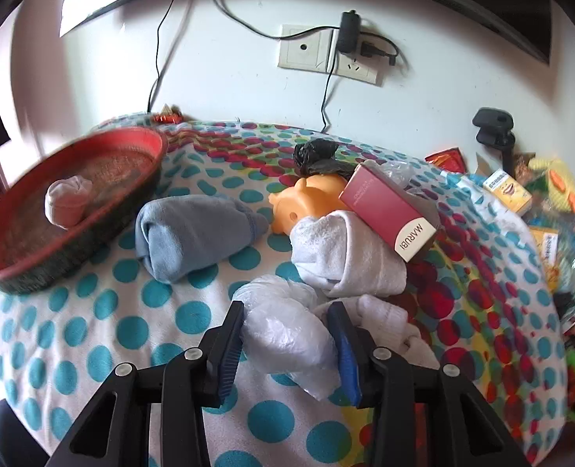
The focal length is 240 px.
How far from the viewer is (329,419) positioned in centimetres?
9.8

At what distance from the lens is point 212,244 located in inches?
6.33

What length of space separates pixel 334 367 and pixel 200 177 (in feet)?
0.741

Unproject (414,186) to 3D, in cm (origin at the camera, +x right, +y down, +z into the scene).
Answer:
(17.8, -6.8, 30.3)

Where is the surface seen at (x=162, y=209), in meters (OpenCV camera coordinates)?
(-0.083, -0.016, 0.144)

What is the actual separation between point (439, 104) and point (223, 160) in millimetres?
380

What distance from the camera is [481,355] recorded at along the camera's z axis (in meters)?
0.120

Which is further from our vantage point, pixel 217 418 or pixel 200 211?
pixel 200 211

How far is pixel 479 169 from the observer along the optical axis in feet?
1.199

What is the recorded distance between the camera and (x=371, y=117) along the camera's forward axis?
37.9cm

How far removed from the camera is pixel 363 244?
138 mm

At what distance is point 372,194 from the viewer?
14.0 centimetres

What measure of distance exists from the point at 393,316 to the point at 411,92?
1.303 feet

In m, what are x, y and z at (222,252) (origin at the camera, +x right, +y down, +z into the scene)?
(-0.046, 0.013, 0.167)

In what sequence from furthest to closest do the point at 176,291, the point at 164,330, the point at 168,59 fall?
the point at 168,59 > the point at 176,291 > the point at 164,330

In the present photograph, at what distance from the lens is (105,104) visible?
42.3 centimetres

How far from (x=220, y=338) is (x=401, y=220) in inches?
4.54

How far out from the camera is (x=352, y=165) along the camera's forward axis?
0.185 metres

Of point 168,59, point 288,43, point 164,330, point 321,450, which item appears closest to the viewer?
point 321,450

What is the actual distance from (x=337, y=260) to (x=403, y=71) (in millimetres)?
380

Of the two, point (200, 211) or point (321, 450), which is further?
point (200, 211)

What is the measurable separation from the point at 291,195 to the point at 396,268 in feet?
0.291

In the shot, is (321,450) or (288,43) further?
(288,43)
